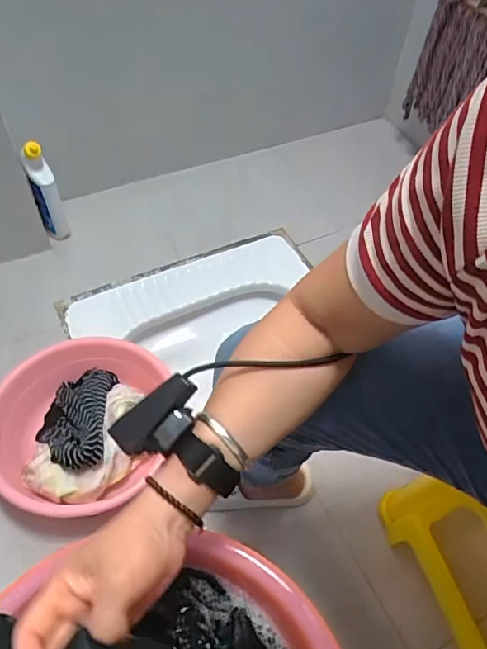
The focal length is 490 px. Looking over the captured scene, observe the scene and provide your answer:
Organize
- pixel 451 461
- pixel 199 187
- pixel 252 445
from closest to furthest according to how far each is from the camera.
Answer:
1. pixel 252 445
2. pixel 451 461
3. pixel 199 187

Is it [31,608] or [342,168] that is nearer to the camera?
[31,608]

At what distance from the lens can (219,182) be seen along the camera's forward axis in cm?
136.3

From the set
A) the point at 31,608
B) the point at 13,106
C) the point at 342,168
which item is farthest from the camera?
the point at 342,168

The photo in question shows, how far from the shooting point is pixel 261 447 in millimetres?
374

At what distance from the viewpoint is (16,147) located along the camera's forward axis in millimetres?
1010

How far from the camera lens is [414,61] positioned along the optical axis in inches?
59.74

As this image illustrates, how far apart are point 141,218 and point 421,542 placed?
98.6cm

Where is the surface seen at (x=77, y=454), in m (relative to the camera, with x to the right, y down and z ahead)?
(-0.242, 0.189, 0.713)

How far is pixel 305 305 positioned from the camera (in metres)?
0.390

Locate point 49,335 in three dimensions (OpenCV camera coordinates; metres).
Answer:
(-0.399, 0.023, 1.012)

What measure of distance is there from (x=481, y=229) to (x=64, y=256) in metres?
1.049

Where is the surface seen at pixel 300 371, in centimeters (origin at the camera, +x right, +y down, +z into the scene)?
(4.4, 3.7, 37.9)

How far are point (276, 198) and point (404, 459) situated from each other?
1.143m

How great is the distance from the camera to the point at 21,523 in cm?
73.4

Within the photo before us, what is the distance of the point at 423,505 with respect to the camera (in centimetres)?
66.6

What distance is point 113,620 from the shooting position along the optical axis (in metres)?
0.293

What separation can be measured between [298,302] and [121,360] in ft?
1.808

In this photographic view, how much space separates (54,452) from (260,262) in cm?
60.4

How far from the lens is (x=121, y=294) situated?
1.047 metres

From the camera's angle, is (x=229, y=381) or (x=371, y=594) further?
(x=371, y=594)

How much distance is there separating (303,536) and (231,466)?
1.578 ft
